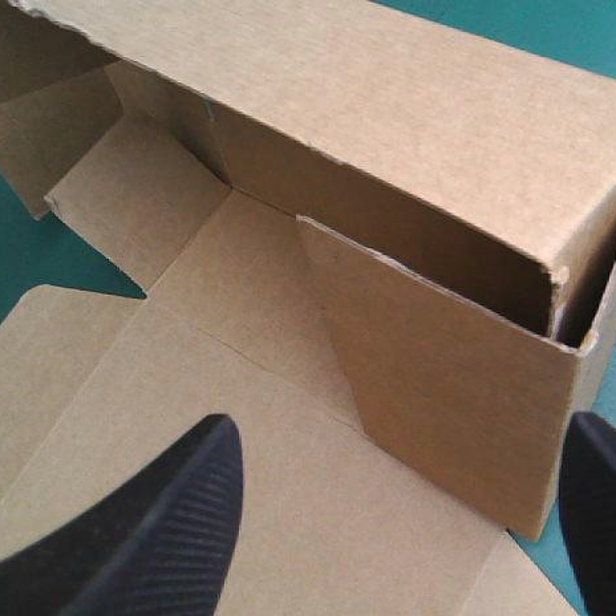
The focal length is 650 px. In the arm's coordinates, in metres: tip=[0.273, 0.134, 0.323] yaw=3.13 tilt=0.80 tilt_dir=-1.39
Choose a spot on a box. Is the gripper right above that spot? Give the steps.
Box: pixel (462, 185)
Going straight down, the gripper lands at: (478, 538)
Offset right in the image ≈ 0.012 m (measured in the arm's xy plane; from this camera angle, the point appears left of the landing spot)
Offset up in the image ≈ 0.080 m
Image right, in the arm's axes = (cos(yaw), sin(yaw)) = (cos(3.13), sin(3.13)) = (-1.000, 0.012)
Image up, in the arm's axes = (-sin(yaw), cos(yaw)) = (-0.012, -1.000)
Move = offset right × image right + offset up × image up = 0.012 × (-1.000, 0.012) + 0.080 × (-0.012, -1.000) = (-0.013, -0.080) m
Target = tip + move = (0.273, 0.134) + (-0.013, -0.080) = (0.260, 0.054) m
Length of the move = √((-0.013)² + (-0.080)²) = 0.081 m
Lined up (within 0.02 m)? 0.081 ≥ 0.02, so no
